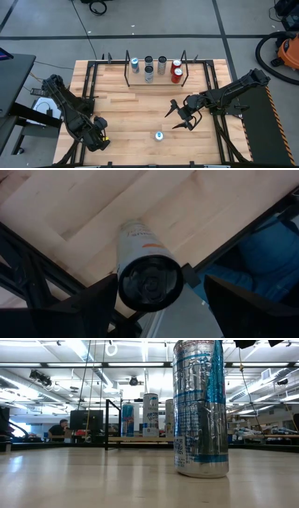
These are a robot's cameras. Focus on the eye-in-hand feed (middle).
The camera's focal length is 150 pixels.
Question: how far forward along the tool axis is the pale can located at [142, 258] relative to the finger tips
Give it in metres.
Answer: 0.011 metres

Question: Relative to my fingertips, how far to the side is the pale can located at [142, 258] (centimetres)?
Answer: left by 1.6 centimetres

